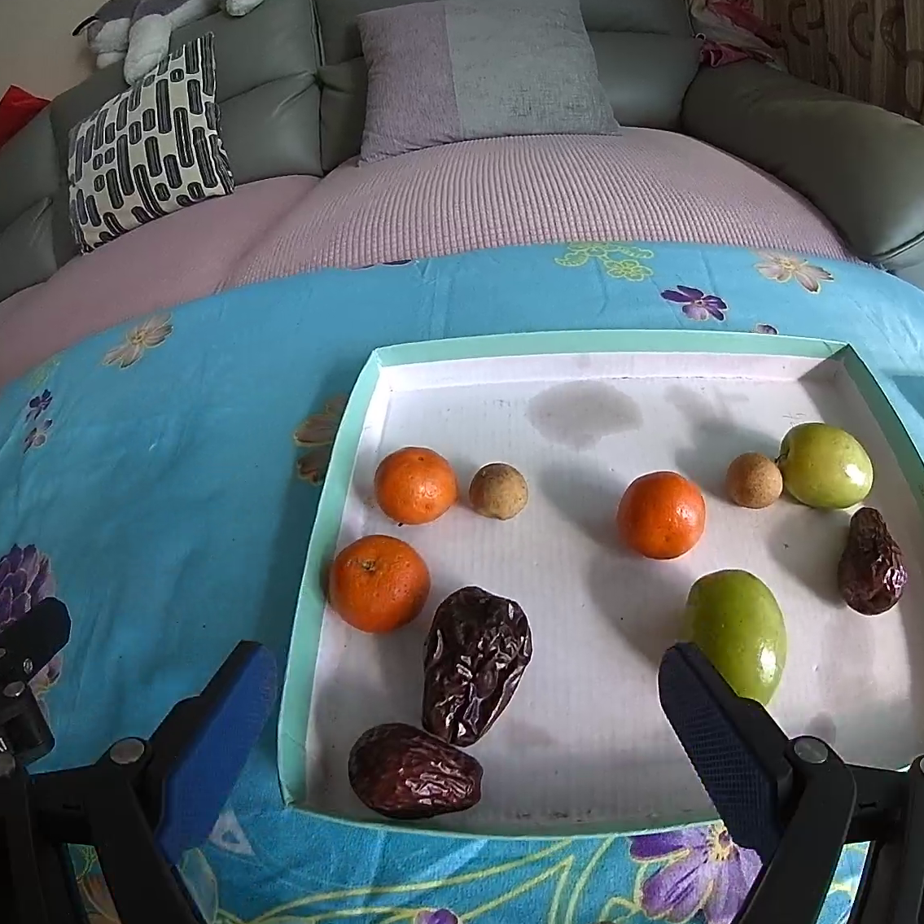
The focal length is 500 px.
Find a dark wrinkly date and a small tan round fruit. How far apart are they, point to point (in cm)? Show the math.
Dark wrinkly date: pixel (477, 645), depth ≈ 15.9 cm
Small tan round fruit: pixel (500, 494), depth ≈ 20.6 cm
Gap across the image ≈ 5.2 cm
Depth gap = 20.6 - 15.9 = 4.7 cm
Total distance = √(gap across the image² + depth gap²) = √(5.2² + 4.7²) = 7.0 cm
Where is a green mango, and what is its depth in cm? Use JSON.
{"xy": [731, 615], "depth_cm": 14.7}
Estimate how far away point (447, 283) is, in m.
0.351
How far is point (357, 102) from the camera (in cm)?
68.5
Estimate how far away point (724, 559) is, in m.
0.194
